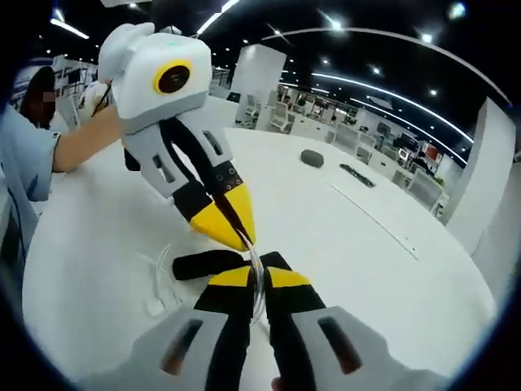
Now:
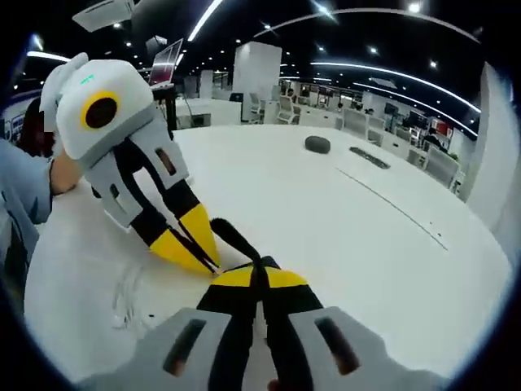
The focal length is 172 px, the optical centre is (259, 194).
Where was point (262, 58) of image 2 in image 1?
[265, 61]
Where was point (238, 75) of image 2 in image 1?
[238, 74]
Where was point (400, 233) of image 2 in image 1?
[379, 245]
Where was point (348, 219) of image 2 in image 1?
[336, 229]
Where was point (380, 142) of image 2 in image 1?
[368, 159]
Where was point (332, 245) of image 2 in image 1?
[324, 248]
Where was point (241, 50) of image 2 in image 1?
[246, 50]
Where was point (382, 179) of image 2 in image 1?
[367, 197]
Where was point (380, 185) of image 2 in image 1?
[365, 202]
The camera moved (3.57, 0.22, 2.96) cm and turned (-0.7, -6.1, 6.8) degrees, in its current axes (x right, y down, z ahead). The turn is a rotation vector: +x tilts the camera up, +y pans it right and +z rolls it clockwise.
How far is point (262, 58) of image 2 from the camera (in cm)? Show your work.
In image 1: (265, 61)
Lens distortion: too large to triangulate
Depth by eye ≈ 342.2 cm
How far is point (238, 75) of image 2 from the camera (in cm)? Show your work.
In image 1: (238, 74)
Lens distortion: too large to triangulate
Depth by eye ≈ 384.4 cm
